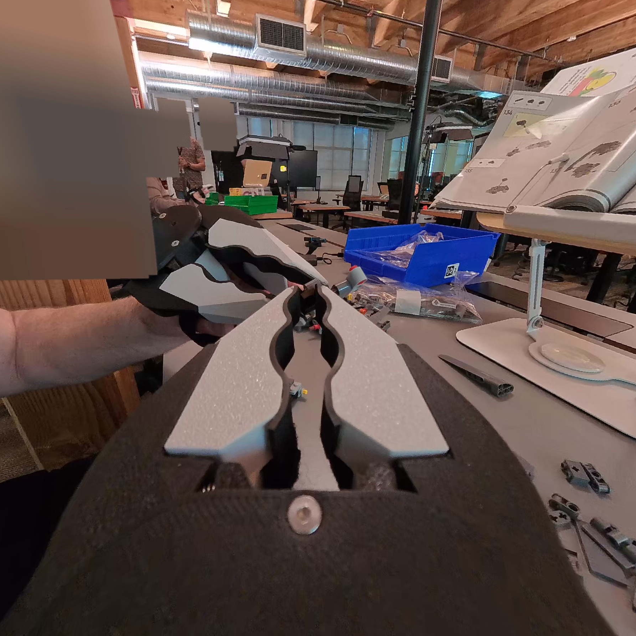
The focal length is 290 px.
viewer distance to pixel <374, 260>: 64.2 centimeters.
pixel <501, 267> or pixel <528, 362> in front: Pixel <528, 362>.
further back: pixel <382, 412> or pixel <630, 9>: Pixel <630, 9>.
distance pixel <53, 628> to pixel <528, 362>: 44.7 centimeters.
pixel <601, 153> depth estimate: 30.7 centimeters.
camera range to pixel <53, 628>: 3.7 centimeters.
